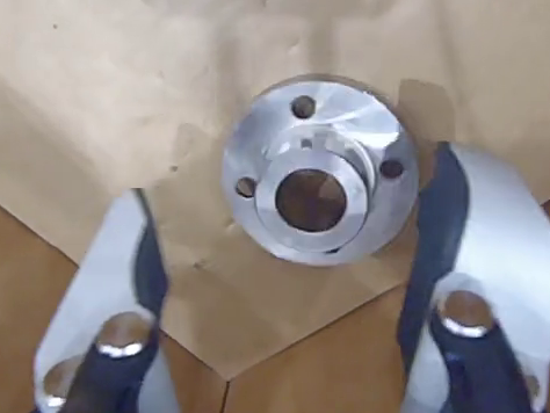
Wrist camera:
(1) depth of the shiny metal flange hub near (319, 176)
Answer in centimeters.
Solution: 14.9 cm.
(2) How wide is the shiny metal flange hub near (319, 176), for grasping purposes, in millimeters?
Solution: 54 mm.
